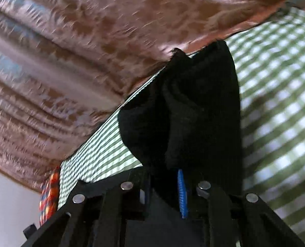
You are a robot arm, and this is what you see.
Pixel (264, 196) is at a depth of 14cm.
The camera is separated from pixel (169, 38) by 37cm.
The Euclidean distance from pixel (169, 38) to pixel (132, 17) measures 11cm.
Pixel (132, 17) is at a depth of 31cm.
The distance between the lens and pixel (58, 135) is 63cm.
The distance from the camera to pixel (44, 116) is 52cm.
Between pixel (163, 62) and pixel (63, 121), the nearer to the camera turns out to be pixel (163, 62).
